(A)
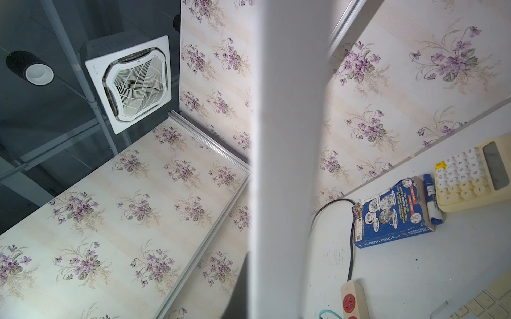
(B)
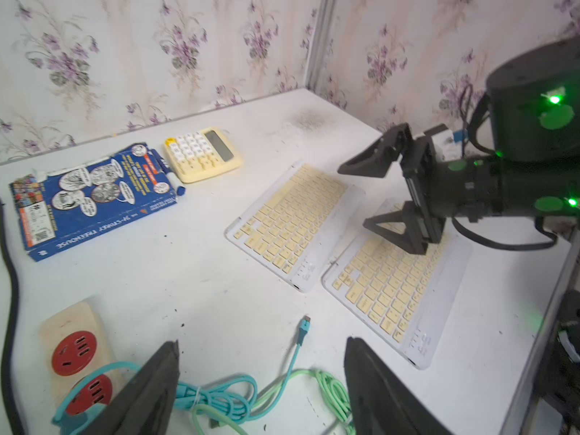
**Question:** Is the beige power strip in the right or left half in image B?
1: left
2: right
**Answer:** 1

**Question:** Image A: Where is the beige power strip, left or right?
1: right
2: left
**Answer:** 1

